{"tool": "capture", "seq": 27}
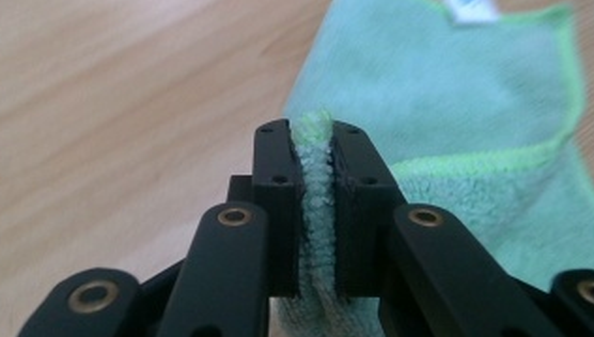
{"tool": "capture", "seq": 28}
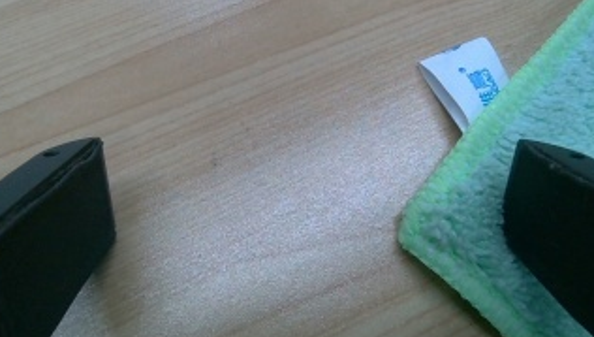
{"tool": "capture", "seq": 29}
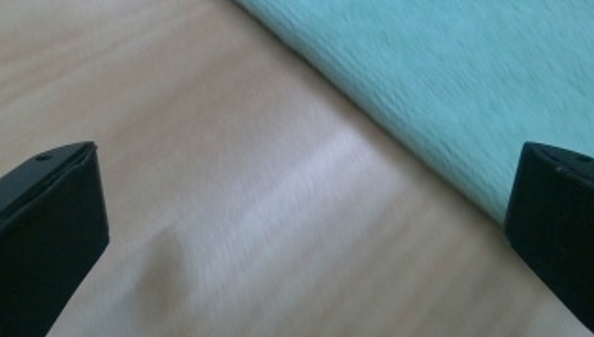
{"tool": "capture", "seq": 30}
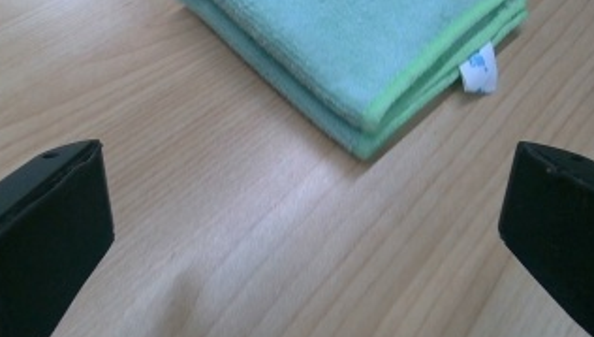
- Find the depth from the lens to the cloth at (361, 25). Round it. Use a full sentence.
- The image puts the cloth at (361, 25) at a depth of 17 cm.
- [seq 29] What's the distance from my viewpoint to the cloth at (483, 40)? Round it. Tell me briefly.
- The cloth at (483, 40) sits 15 cm from the camera.
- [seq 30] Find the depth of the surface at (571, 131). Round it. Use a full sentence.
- The distance from the camera to the surface at (571, 131) is 18 cm.
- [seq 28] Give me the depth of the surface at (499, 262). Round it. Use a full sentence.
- Looking through the camera, the surface at (499, 262) is about 9 cm away.
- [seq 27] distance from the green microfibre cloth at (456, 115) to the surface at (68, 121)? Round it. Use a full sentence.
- The vector from the green microfibre cloth at (456, 115) to the surface at (68, 121) has a length of 19 cm.
